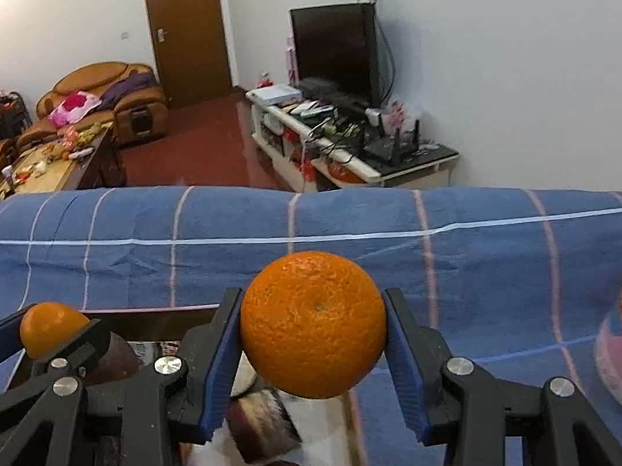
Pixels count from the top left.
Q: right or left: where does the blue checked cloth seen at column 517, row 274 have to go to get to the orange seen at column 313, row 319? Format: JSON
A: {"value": "left"}
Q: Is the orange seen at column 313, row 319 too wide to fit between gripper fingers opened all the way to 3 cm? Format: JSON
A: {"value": true}
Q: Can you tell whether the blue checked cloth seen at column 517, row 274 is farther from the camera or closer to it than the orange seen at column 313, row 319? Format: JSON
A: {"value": "farther"}
